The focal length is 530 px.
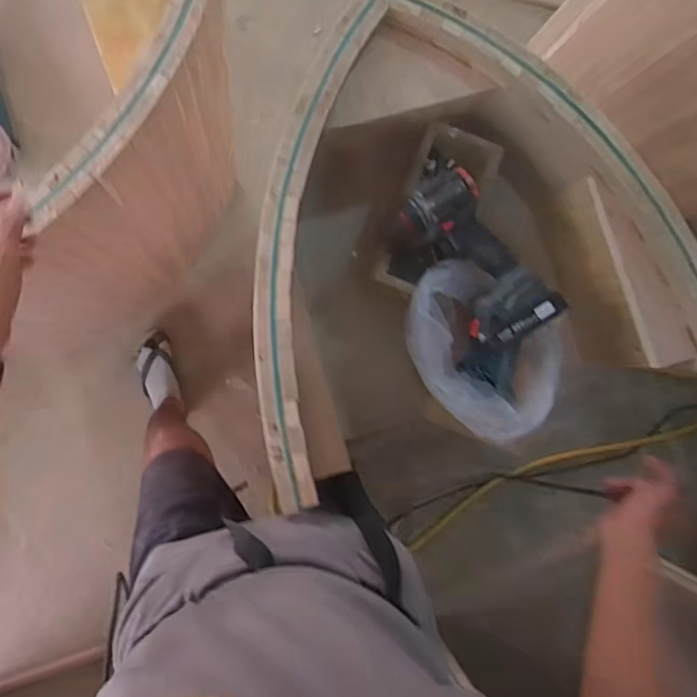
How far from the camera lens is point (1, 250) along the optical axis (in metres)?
0.421

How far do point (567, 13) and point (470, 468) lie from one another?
130.4 cm

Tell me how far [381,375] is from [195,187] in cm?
68.8

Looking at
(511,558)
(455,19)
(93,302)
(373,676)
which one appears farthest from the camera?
(511,558)

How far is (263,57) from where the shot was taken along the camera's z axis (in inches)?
65.40

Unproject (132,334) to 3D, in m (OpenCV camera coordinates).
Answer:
(-0.598, -0.042, 1.399)

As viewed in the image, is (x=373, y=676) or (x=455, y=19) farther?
(x=455, y=19)

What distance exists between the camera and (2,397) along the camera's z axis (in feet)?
4.568

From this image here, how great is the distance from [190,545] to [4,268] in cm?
35.5

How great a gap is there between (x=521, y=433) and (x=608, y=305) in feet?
0.847

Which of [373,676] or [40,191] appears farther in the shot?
[40,191]

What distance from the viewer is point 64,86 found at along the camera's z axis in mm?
835

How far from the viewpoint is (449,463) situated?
145.8cm

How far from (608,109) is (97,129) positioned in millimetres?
1069

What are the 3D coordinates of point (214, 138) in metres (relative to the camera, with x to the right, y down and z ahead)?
(-0.261, -0.411, 0.966)

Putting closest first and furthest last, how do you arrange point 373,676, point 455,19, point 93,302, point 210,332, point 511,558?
point 373,676
point 455,19
point 93,302
point 210,332
point 511,558

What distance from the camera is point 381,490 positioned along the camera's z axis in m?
1.508

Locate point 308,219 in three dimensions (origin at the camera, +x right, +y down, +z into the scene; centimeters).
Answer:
(-6.7, -21.3, 84.0)

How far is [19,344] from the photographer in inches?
53.43

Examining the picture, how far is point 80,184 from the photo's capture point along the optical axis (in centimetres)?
57.7

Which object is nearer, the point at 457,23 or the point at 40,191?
the point at 40,191

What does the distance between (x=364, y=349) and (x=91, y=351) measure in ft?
2.477

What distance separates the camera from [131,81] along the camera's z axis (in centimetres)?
59.1
